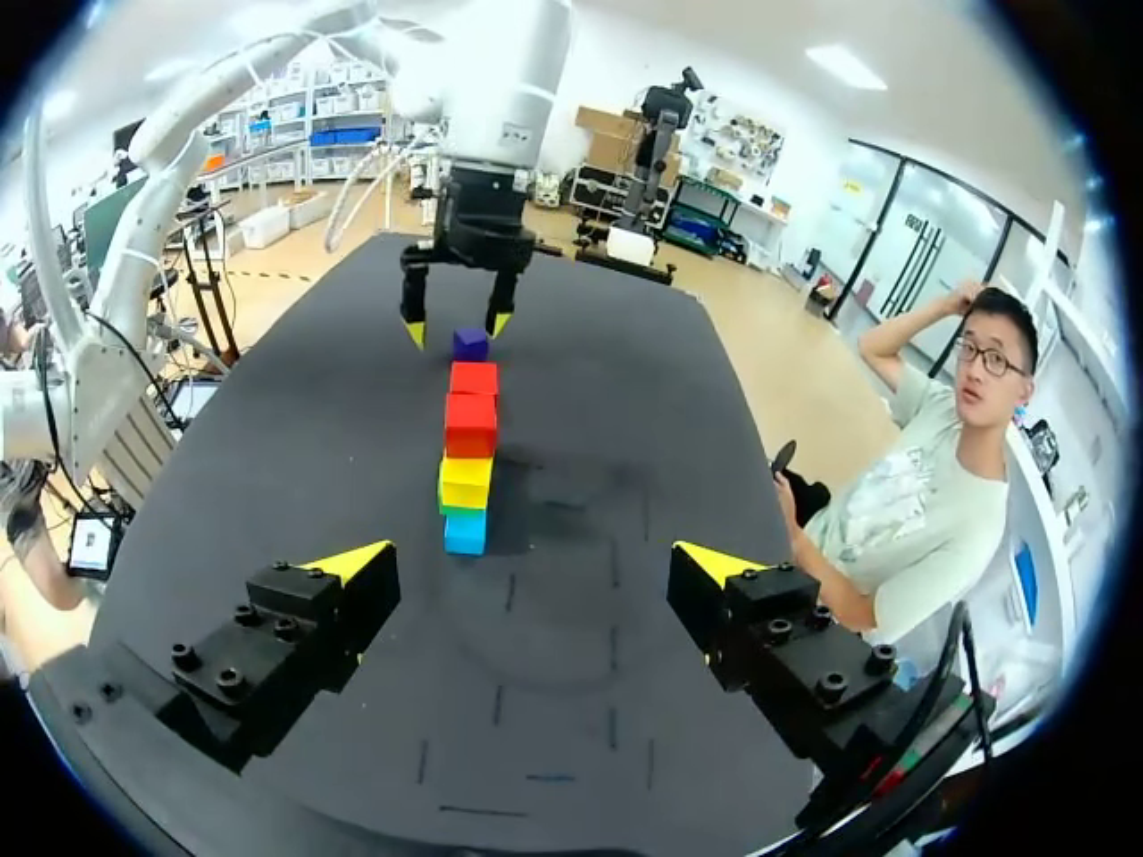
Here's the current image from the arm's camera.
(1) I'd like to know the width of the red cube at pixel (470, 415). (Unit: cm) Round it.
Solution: Probably around 3 centimetres.
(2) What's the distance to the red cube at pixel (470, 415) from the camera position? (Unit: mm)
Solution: I'd say 222 millimetres.
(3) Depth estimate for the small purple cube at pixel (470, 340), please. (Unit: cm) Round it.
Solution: 42 centimetres.
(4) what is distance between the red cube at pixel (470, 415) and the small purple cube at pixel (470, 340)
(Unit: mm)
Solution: It's about 216 millimetres.
